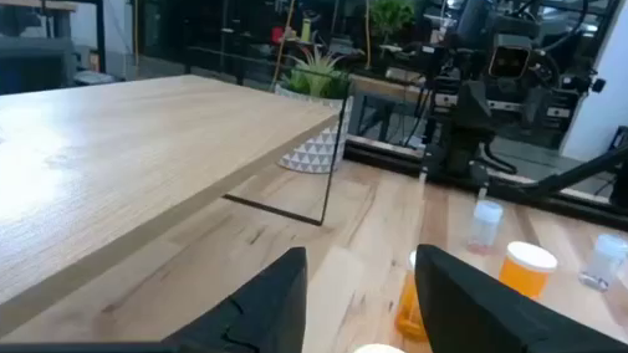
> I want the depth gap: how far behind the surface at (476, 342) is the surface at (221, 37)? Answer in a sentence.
Relative to the surface at (476, 342), the surface at (221, 37) is further back by 3.86 metres.
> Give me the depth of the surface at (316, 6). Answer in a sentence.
The photo places the surface at (316, 6) at a depth of 3.49 metres.
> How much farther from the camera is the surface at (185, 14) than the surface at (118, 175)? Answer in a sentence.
In this image, the surface at (185, 14) is behind the surface at (118, 175) by roughly 3.79 metres.
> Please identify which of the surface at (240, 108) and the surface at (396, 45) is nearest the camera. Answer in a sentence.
Between the surface at (240, 108) and the surface at (396, 45), the one more in the foreground is the surface at (240, 108).
